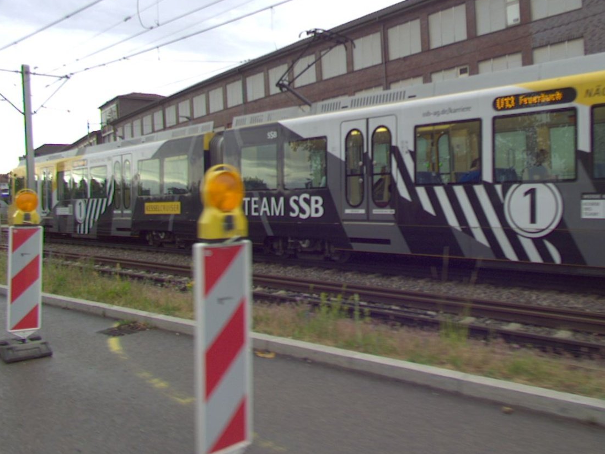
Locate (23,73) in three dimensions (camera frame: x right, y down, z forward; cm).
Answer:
(-1168, -635, 2436)

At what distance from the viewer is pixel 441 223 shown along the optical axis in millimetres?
10115

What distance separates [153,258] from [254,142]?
3926 millimetres

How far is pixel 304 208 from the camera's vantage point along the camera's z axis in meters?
12.9

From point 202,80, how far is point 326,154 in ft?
185

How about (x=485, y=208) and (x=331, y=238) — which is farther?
(x=331, y=238)

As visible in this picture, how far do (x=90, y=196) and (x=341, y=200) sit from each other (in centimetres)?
1313

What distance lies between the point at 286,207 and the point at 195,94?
58078 mm

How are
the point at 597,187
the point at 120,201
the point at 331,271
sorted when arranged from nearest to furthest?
the point at 597,187 < the point at 331,271 < the point at 120,201

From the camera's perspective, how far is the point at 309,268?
1193 centimetres

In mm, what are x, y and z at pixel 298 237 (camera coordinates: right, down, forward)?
(-80, 247, 13517)

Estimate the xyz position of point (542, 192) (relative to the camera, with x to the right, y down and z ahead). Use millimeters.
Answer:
(3930, -537, 8642)

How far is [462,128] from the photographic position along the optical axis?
1212 centimetres

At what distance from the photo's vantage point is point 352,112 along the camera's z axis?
11588mm

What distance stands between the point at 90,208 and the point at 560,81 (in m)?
17.9

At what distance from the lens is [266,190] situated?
45.1 ft

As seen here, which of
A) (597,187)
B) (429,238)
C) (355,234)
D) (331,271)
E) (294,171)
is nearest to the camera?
(597,187)

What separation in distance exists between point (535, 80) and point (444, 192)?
2499 millimetres

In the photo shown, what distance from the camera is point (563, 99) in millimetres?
8293

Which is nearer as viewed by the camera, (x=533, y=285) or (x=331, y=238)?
(x=533, y=285)

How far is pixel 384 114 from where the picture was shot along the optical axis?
36.1ft

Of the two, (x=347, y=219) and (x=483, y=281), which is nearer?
(x=483, y=281)

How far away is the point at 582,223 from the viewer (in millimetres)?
8212
